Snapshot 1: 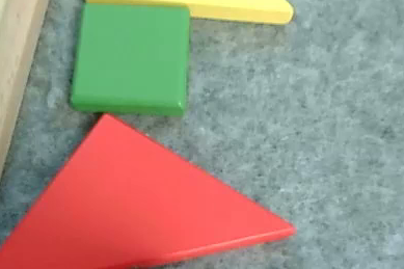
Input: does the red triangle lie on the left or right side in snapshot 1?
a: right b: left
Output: b
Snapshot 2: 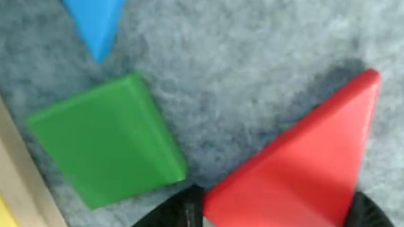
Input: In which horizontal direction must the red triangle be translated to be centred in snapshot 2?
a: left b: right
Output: a
